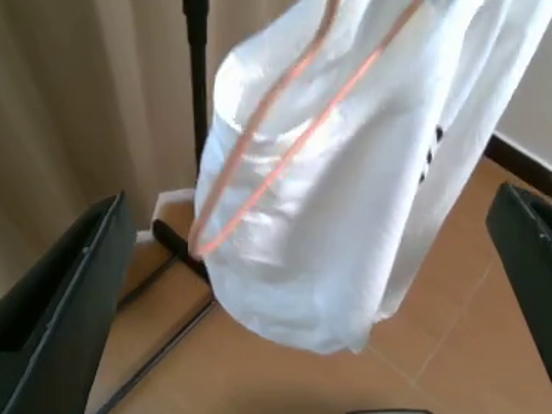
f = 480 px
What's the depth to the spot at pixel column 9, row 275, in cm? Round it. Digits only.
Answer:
97
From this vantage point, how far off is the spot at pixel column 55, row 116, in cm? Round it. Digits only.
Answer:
88
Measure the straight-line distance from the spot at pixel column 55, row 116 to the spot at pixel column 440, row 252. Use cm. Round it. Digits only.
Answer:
102
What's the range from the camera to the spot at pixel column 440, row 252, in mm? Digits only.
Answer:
1344
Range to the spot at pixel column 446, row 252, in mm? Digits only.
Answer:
1342
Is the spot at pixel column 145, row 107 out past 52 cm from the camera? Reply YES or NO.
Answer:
YES.
